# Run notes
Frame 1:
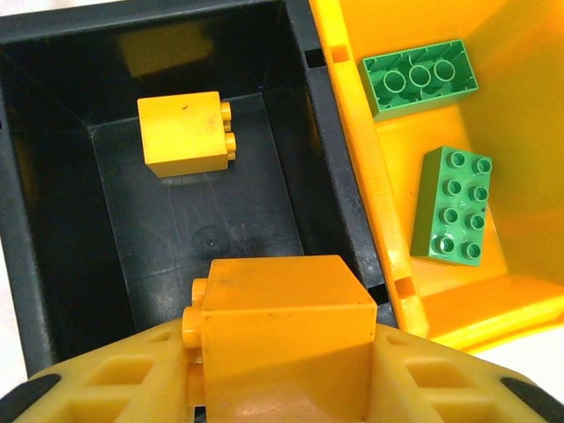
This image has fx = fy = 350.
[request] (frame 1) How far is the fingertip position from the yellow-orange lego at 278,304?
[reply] 2.5 centimeters
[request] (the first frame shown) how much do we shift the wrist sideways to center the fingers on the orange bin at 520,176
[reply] 13.2 centimeters right
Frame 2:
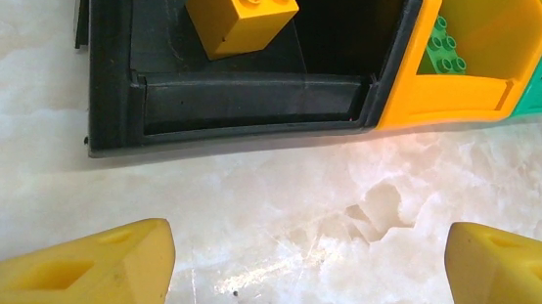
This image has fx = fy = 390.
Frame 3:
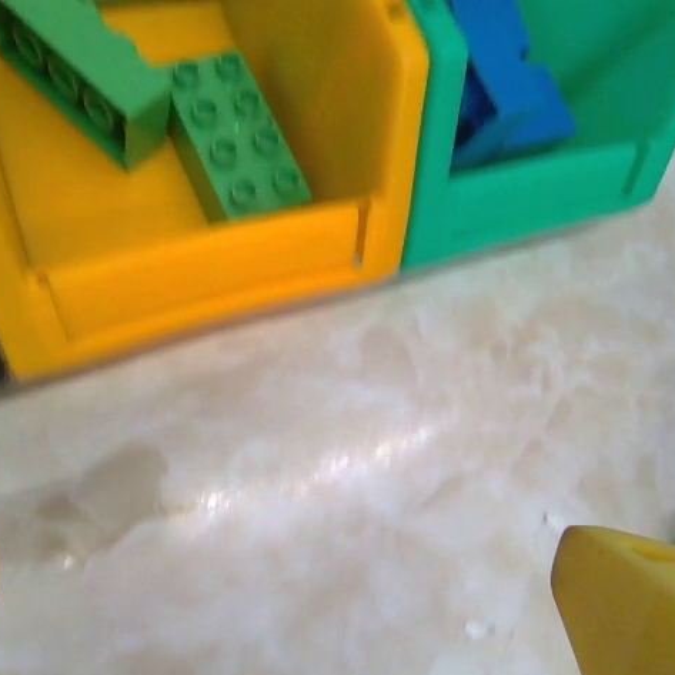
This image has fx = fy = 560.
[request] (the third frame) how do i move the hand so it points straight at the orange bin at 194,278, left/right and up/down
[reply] 2.2 centimeters left, 2.1 centimeters up
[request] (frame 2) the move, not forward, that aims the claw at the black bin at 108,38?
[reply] 5.5 centimeters left, 4.2 centimeters up
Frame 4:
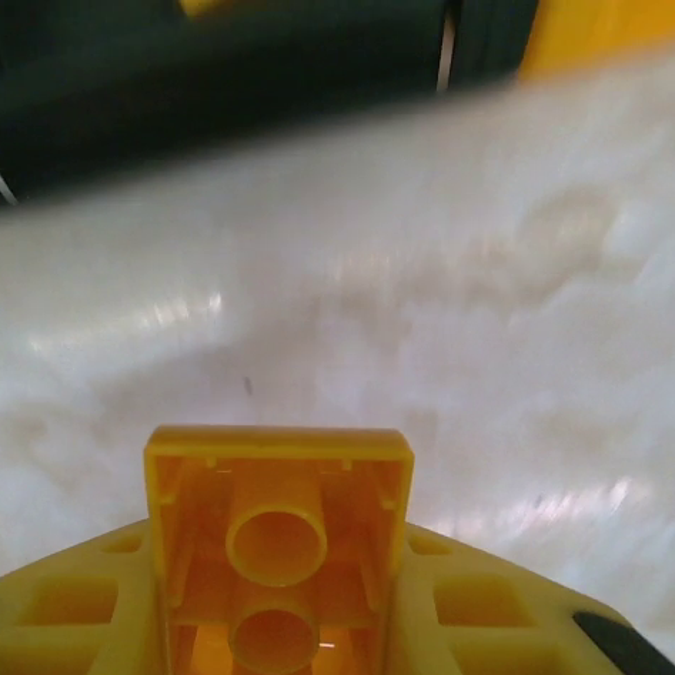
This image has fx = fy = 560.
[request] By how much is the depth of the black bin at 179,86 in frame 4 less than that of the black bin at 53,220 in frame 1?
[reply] 2.2 centimeters
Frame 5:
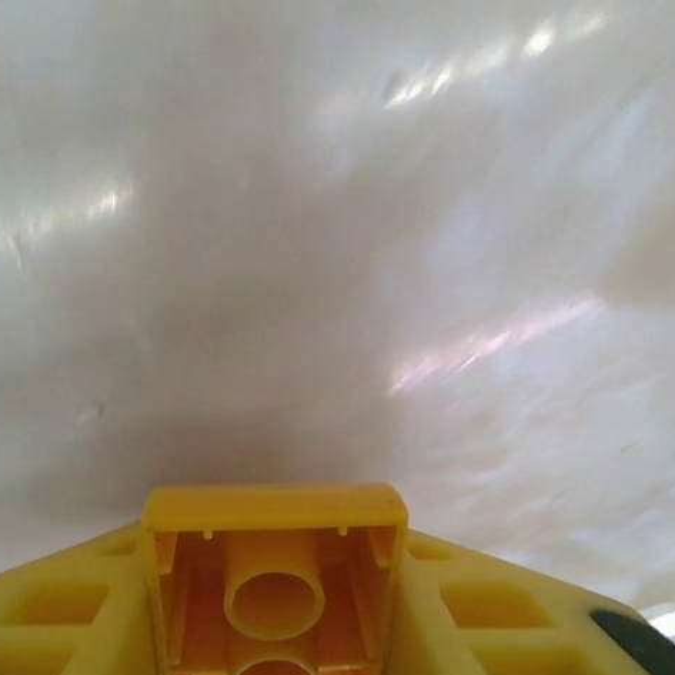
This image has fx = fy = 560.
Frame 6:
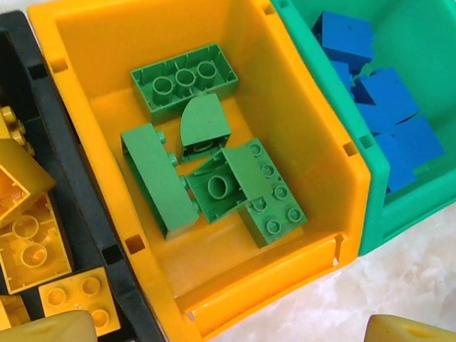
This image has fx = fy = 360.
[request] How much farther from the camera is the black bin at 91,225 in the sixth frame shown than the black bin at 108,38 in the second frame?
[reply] 4.5 centimeters
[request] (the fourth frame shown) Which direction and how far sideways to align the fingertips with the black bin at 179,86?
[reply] 1.8 centimeters left
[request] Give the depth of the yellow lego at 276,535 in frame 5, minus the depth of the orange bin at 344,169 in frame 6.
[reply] -10.1 centimeters
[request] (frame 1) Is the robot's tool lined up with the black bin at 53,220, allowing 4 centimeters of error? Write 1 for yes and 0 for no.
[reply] 0
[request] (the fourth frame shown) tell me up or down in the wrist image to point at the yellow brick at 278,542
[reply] Up
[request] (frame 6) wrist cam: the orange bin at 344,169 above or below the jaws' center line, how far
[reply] 0.5 centimeters up
